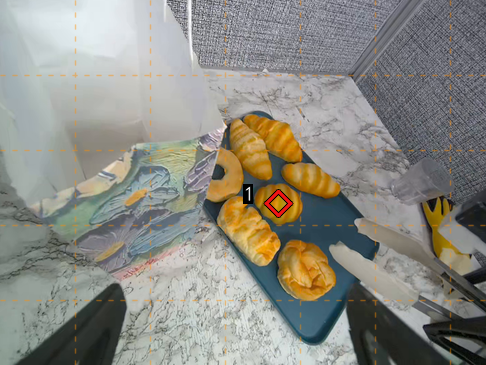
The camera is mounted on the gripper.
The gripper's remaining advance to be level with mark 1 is 268 mm.
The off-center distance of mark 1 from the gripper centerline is 83 mm to the right.
